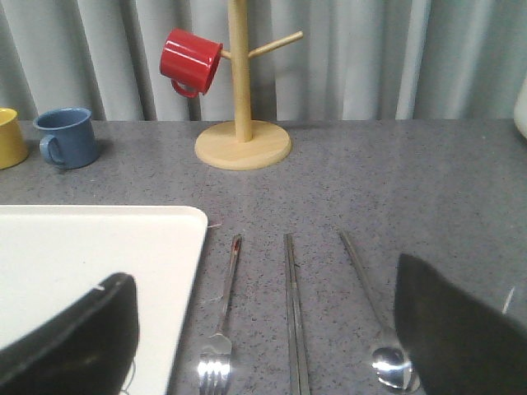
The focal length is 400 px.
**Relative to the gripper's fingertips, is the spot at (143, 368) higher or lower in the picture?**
Lower

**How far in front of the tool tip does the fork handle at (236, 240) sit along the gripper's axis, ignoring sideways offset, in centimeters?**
29.9 centimeters

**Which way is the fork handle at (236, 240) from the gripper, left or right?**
Left

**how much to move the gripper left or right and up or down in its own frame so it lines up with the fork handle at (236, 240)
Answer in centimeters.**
Left: 3.2 centimeters, down: 14.0 centimeters

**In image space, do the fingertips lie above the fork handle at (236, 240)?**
No

